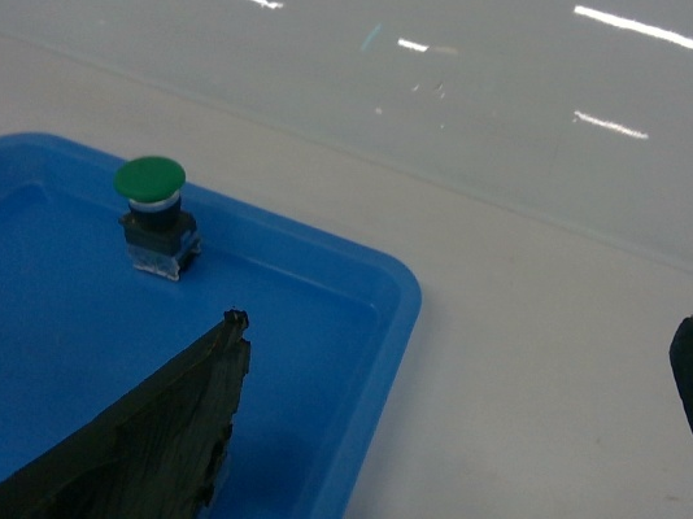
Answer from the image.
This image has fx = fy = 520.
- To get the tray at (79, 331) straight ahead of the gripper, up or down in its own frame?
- It's down.
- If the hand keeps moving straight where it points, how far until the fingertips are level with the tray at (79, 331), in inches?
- Something like 6 in.
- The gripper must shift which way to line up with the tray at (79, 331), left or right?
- From what I can see, left.
